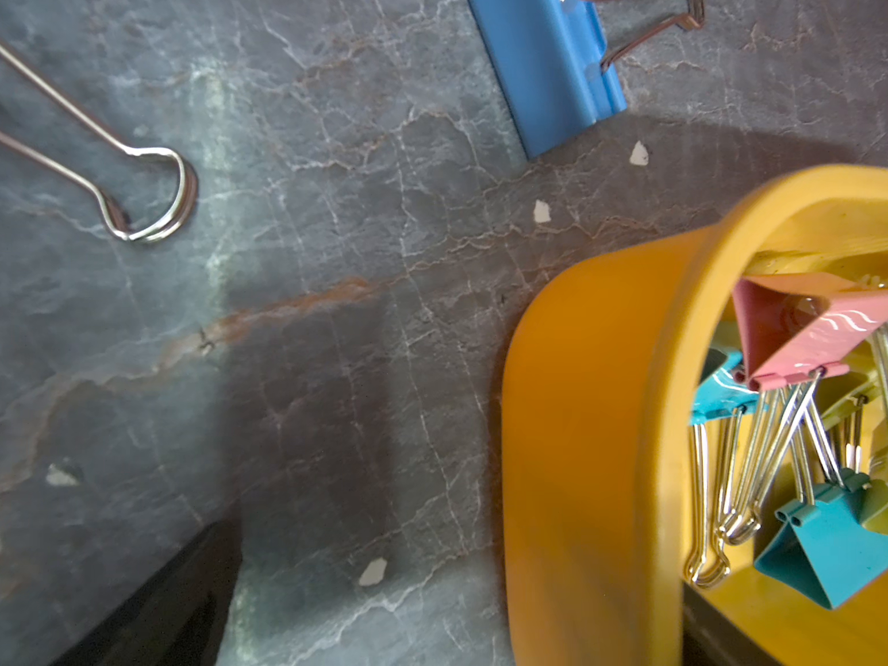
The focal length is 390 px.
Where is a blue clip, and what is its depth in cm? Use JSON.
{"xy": [539, 27], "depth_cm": 10.8}
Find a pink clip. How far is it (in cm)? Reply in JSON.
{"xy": [808, 317], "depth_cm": 10.8}
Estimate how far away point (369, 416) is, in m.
0.110
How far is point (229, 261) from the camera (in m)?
0.097
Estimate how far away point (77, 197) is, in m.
0.086
